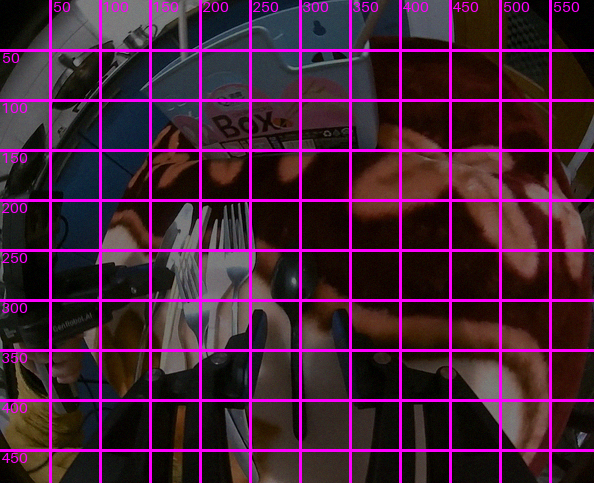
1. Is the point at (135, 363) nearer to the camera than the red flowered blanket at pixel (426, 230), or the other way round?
It looks like the red flowered blanket at pixel (426, 230) is nearer.
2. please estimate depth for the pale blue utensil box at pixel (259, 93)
I'd estimate 0.122 meters.
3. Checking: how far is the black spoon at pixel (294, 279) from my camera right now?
Its depth is about 0.125 meters.
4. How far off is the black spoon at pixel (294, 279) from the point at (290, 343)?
The distance is about 0.037 meters.
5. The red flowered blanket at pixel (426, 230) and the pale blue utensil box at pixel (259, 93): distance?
Estimated: 0.138 meters.
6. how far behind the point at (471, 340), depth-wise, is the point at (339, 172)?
About 0.064 meters.
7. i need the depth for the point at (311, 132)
The camera is 0.151 meters from the point at (311, 132).
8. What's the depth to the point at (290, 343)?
Approximately 0.123 meters.
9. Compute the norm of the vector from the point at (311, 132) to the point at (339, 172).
My estimate is 0.038 meters.
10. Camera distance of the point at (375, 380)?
It's 0.070 meters away.
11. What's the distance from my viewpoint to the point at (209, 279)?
Roughly 0.155 meters.
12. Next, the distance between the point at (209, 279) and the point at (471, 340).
Around 0.171 meters.
